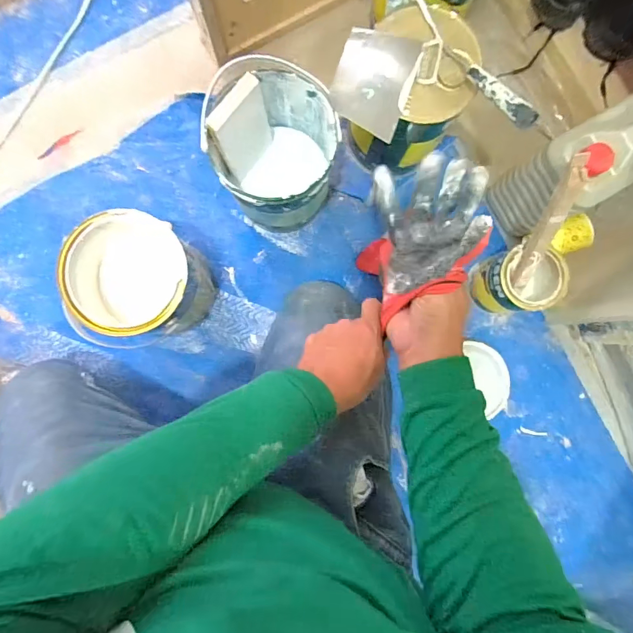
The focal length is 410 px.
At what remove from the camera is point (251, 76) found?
20.91 inches

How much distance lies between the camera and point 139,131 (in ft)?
2.458

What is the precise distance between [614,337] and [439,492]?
0.486 meters

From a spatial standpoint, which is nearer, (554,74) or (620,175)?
(620,175)

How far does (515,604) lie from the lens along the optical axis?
0.294 m

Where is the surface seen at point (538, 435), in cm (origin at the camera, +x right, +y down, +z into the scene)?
(41.0, 22.0, 75.7)

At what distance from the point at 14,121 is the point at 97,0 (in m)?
0.272

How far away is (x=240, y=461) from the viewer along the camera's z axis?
30.4 centimetres

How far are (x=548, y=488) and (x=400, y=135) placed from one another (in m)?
0.686

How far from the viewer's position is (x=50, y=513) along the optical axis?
0.726 ft

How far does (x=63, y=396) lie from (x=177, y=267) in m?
0.237

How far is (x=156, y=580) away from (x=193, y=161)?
658 mm

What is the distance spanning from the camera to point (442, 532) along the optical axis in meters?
0.333

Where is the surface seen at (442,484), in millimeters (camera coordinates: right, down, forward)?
(106, 141, 345)

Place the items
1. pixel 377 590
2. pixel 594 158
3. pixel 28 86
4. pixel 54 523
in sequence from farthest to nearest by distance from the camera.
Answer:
pixel 28 86, pixel 594 158, pixel 377 590, pixel 54 523

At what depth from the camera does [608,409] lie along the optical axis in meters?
0.769

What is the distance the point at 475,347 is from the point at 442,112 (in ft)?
1.272

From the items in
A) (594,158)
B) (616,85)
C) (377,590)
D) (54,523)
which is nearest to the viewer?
(54,523)

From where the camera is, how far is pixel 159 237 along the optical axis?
1.769 ft

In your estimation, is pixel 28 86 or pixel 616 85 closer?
pixel 616 85

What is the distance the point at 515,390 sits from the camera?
0.766 metres

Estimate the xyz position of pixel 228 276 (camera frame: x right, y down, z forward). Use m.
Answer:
(-0.159, -0.073, 0.742)

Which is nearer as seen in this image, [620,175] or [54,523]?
[54,523]
